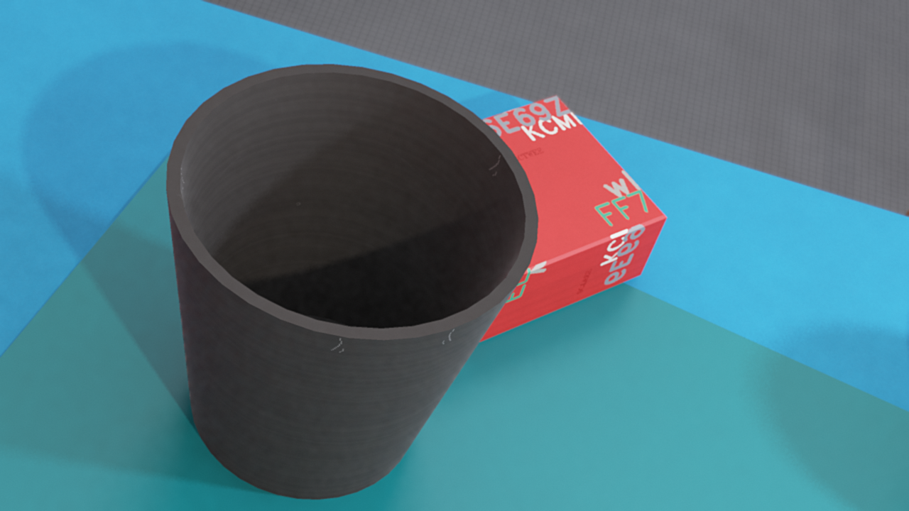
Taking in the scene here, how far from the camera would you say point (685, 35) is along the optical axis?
181.3 centimetres

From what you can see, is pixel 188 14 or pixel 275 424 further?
pixel 188 14

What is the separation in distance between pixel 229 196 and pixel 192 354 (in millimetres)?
40

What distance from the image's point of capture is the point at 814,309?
0.47m

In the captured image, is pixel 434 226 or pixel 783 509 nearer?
pixel 434 226

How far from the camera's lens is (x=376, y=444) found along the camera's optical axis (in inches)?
14.50

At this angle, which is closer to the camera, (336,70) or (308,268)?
(336,70)

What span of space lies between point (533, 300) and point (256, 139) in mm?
97

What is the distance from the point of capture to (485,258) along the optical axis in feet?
1.23

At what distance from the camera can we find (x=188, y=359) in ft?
1.22

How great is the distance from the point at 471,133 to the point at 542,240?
0.06 meters

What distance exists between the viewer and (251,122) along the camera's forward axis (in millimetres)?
371

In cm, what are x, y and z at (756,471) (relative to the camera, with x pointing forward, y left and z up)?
(42.3, -8.1, -5.8)

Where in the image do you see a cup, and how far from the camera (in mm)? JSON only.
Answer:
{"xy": [341, 246], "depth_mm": 406}

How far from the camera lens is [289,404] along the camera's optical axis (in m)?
0.35

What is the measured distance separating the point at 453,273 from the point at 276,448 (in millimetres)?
61

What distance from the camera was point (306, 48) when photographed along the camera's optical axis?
49.8cm

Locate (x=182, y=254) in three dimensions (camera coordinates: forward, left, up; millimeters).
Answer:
(335, 58, 0)
